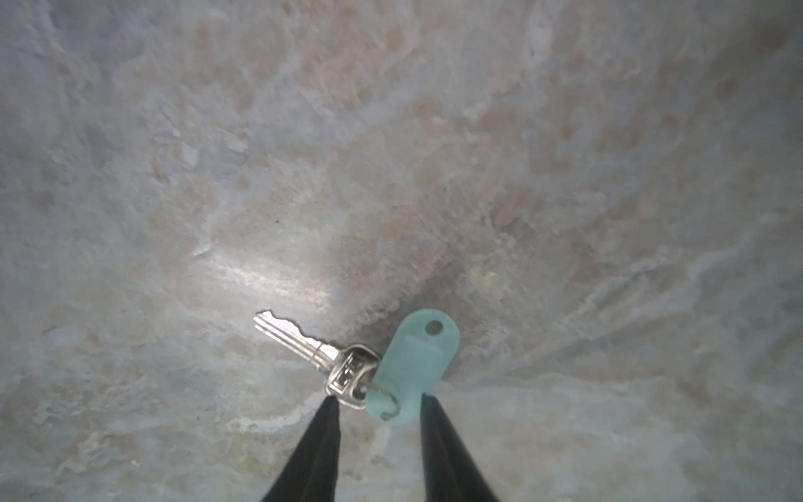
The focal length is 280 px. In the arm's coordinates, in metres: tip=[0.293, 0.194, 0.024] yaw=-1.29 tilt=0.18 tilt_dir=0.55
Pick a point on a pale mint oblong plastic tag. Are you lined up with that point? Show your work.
Pale mint oblong plastic tag: pixel (417, 357)
Going straight down, the gripper lands at: (387, 388)
Error right in the image ≈ 0.011 m
Error up in the image ≈ 0.012 m
Image right, in the arm's axes = (cos(yaw), sin(yaw)) = (cos(-1.29), sin(-1.29)) = (0.277, -0.961)
Image up, in the arm's axes = (-sin(yaw), cos(yaw)) = (0.961, 0.277)
Move = error right × image right + error up × image up = 0.011 × (0.277, -0.961) + 0.012 × (0.961, 0.277) = (0.015, -0.007) m
Goal = tip + move = (0.293, 0.194) + (0.015, -0.007) = (0.308, 0.187) m
Distance to move = √(0.015² + (-0.007)²) = 0.017 m
Lined up (within 0.02 m)? 0.017 < 0.02, so yes
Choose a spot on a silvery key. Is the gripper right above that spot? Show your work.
Silvery key: pixel (303, 344)
Going straight down, the gripper lands at: (387, 388)
Error right in the image ≈ -0.031 m
Error up in the image ≈ 0.014 m
Image right, in the arm's axes = (cos(yaw), sin(yaw)) = (cos(-1.29), sin(-1.29)) = (0.277, -0.961)
Image up, in the arm's axes = (-sin(yaw), cos(yaw)) = (0.961, 0.277)
Move = error right × image right + error up × image up = -0.031 × (0.277, -0.961) + 0.014 × (0.961, 0.277) = (0.005, 0.034) m
Goal = tip + move = (0.293, 0.194) + (0.005, 0.034) = (0.298, 0.228) m
Distance to move = √(0.005² + 0.034²) = 0.034 m
Lined up (within 0.02 m)? 0.034 ≥ 0.02, so no
